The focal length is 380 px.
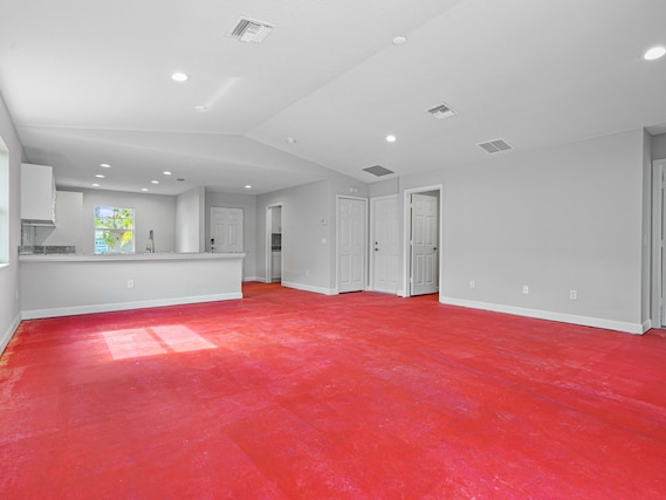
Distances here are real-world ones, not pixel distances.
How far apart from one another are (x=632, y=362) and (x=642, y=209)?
6.63 feet

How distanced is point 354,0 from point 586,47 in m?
2.08

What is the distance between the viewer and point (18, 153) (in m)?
5.05

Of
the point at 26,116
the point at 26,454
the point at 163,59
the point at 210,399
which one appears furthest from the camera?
the point at 26,116

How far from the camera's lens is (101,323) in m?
5.02

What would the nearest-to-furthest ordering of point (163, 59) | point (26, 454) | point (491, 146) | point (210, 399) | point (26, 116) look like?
1. point (26, 454)
2. point (210, 399)
3. point (163, 59)
4. point (26, 116)
5. point (491, 146)

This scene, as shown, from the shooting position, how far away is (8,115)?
4312 mm

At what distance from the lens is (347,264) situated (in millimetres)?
7982

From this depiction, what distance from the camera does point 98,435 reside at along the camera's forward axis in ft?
6.99

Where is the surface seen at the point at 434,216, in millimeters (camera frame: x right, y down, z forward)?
(2155, -714, 7863)

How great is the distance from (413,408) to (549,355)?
1896 mm

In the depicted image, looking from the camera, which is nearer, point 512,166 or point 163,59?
point 163,59

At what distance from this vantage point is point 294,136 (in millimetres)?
6219

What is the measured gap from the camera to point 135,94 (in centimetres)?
409

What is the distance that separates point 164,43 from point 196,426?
111 inches

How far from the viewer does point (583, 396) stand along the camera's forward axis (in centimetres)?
258

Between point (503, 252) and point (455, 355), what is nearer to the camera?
point (455, 355)

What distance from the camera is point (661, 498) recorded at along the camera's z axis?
1.53 meters

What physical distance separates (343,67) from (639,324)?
4495 millimetres

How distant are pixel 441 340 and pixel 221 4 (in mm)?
3618

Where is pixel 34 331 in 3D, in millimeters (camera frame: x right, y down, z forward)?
(-3512, 967, 4579)

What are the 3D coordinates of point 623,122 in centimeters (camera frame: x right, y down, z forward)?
(336, -147, 423)
